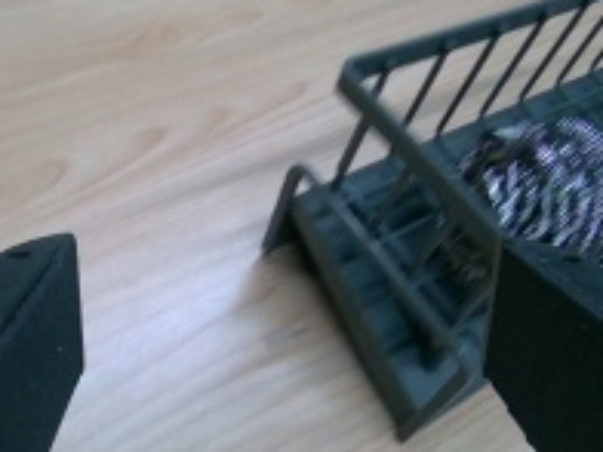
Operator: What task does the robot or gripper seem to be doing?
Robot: It seems to be putting a crumpled item into a rack or taking it out, though a single photo can't show which.
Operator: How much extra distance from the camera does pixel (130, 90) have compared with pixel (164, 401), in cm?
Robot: 8.3 centimetres
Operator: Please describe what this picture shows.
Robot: A dark green rack with barred sides sits on a light wood-grain surface with a crumpled, dark and whitish patterned item inside it, and dark gripper fingers show at the left and right edges.
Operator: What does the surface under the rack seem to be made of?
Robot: It seems to be light-coloured wood or a wood-look laminate.
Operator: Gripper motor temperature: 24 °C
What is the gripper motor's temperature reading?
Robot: The gripper motor temperature reads 24 °C.
